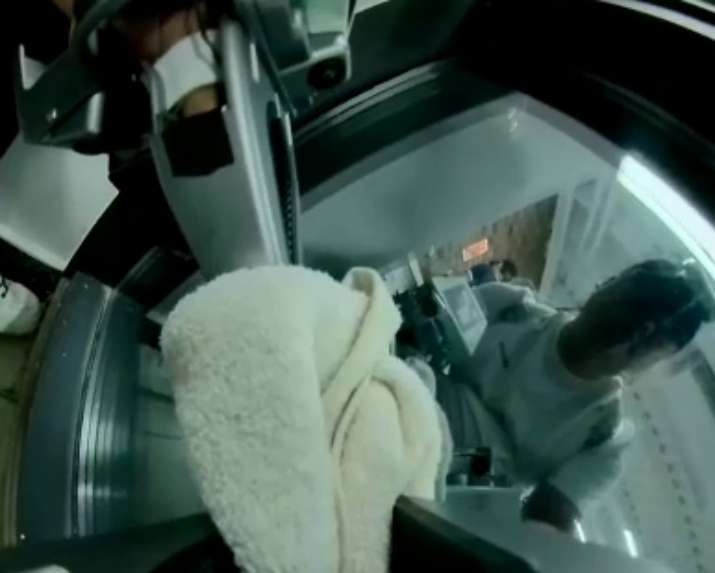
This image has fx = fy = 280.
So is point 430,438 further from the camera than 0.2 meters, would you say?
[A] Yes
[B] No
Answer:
[B]
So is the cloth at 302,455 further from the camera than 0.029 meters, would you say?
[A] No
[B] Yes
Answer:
[B]
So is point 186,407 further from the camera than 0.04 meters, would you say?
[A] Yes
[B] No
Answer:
[A]
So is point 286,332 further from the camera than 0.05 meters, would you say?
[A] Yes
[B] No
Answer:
[A]
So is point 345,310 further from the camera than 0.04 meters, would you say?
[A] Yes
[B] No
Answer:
[A]
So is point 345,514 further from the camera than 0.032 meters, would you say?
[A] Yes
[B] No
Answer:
[A]
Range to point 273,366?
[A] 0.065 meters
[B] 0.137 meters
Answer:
[A]
